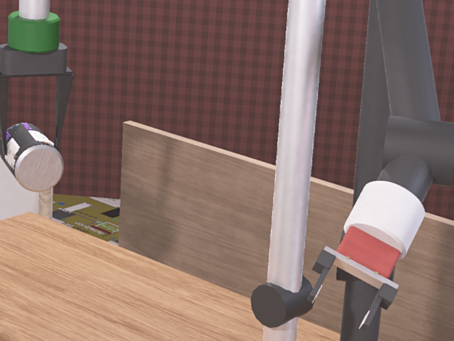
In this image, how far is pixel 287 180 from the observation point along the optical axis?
1.572 metres

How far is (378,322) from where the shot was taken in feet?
5.827

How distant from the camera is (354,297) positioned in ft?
5.758

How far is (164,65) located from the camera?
183.47 inches

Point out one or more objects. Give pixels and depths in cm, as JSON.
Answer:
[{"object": "can", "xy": [32, 158], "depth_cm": 185.4}]

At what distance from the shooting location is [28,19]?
5.951 ft

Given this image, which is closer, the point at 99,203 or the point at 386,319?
the point at 386,319

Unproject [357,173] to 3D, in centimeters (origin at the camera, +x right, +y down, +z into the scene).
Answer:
(17.4, 0.4, 168.8)

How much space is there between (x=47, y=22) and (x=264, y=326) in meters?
0.541

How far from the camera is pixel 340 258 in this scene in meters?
1.328

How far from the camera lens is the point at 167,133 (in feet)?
8.279

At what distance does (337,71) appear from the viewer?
181.97 inches

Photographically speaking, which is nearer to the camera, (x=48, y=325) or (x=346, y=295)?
(x=346, y=295)

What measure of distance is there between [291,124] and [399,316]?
2.554 ft

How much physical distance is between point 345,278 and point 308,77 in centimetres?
34.4

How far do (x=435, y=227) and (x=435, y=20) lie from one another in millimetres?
2513

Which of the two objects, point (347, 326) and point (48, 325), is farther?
point (48, 325)

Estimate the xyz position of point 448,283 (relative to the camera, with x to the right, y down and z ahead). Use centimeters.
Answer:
(37.6, 19.1, 214.6)
